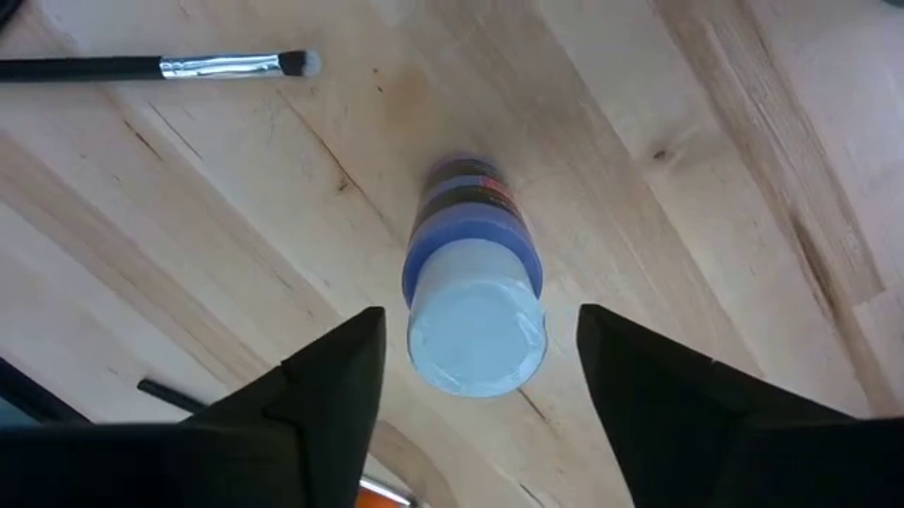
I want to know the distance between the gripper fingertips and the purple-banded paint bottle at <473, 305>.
2.5 centimetres.
